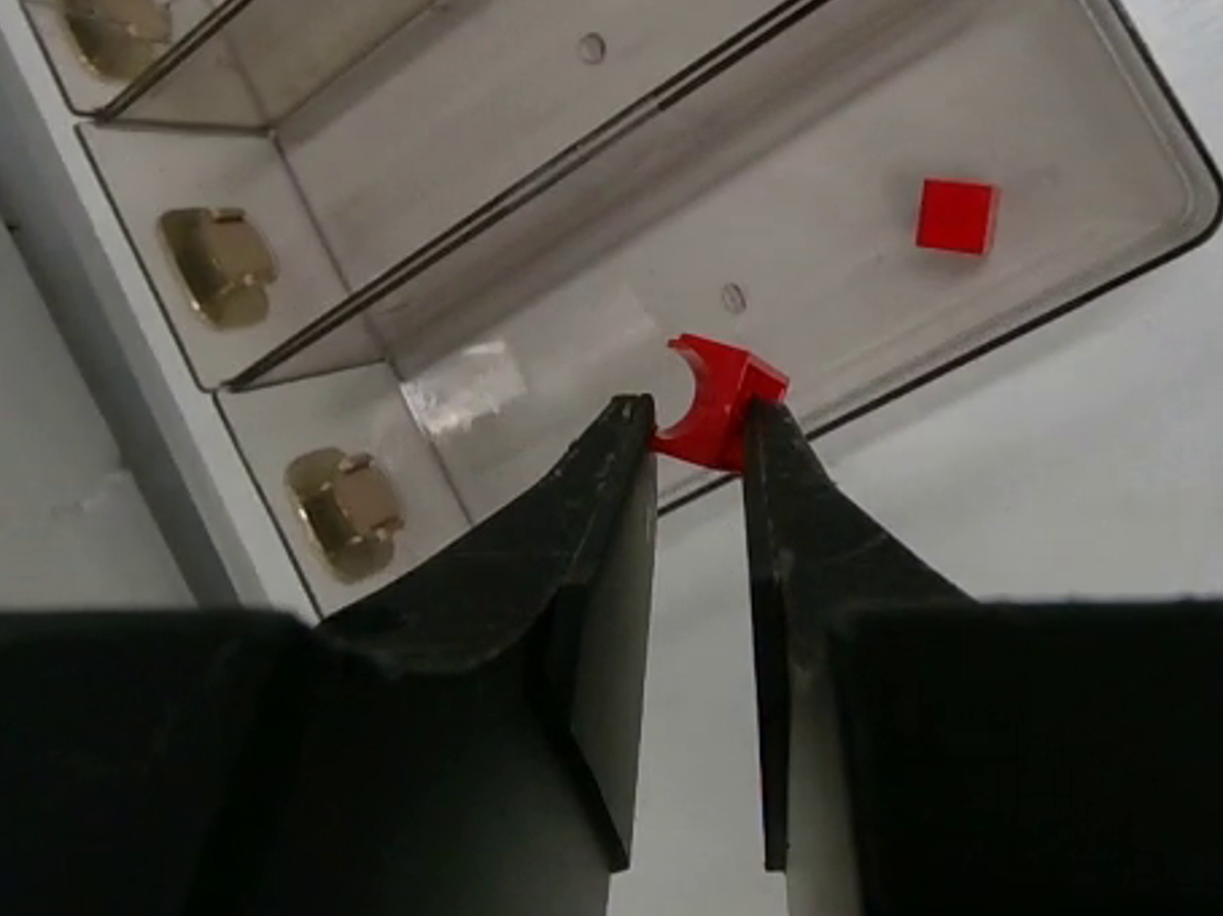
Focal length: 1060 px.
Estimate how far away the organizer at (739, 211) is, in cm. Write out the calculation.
Physical size: about 24.3 cm
Opposite edges: (281, 527), (1135, 39)
Apparent size = sqrt((1135 - 281)^2 + (527 - 39)^2) = 984 px
Distance = focal length * physical size / apparent size = 1060 * 24.3 / 984 = 26.2 cm
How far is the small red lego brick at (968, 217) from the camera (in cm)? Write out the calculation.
Physical size: about 1.8 cm
Opposite edges: (919, 210), (996, 221)
Apparent size = sqrt((996 - 919)^2 + (221 - 210)^2) = 78 px
Distance = focal length * physical size / apparent size = 1060 * 1.8 / 78 = 24.5 cm
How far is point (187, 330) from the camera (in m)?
0.277
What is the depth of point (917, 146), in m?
0.262
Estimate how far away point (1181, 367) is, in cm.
24.7
